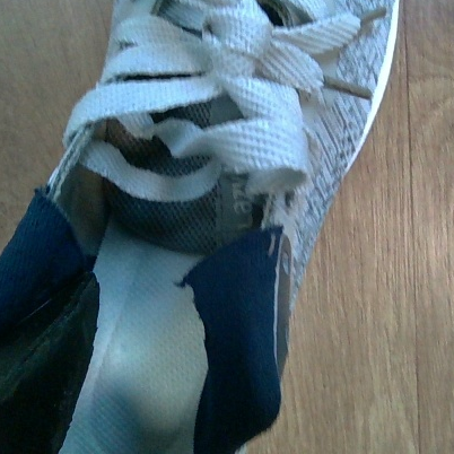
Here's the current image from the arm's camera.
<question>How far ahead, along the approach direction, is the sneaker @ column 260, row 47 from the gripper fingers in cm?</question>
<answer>1.4 centimeters</answer>
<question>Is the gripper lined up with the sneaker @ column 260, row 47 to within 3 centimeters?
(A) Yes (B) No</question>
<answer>B</answer>
